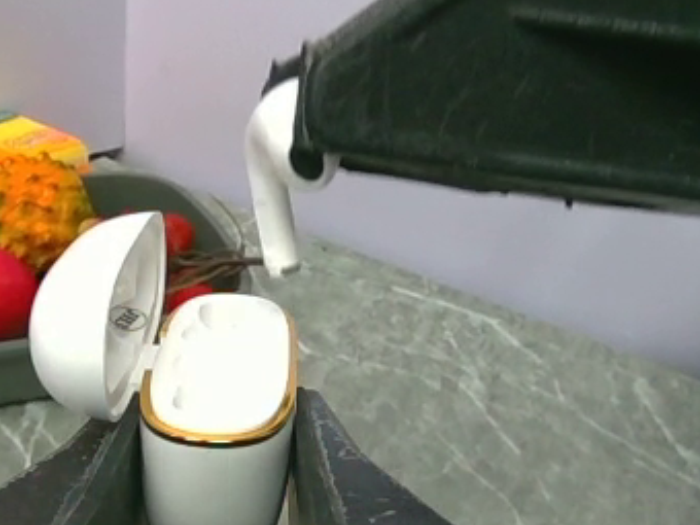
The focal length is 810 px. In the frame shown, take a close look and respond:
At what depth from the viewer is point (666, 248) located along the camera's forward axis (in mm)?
721

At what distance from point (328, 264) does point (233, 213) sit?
0.472 feet

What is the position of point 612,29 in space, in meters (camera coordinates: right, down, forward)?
(0.039, -0.035, 0.127)

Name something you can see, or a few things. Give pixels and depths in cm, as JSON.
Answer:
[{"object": "white charging case", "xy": [215, 431], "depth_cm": 10.7}]

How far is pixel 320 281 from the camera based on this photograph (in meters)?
0.75

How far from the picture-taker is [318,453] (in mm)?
107

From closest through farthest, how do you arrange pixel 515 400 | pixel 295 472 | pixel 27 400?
pixel 295 472 → pixel 27 400 → pixel 515 400

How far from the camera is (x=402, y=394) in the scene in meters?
0.62

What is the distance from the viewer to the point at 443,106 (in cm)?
12.3

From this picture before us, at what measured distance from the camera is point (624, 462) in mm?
589

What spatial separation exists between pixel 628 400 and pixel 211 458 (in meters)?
0.61

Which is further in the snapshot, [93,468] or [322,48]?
[322,48]

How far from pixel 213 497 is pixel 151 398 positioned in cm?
1.7

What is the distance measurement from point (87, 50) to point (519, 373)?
0.57 meters

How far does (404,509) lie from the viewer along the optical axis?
3.54 inches

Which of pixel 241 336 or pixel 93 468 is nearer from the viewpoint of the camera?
pixel 93 468

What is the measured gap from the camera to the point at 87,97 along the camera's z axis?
2.961 ft

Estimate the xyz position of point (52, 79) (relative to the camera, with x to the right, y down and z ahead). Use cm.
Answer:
(-32.2, -19.8, 85.3)
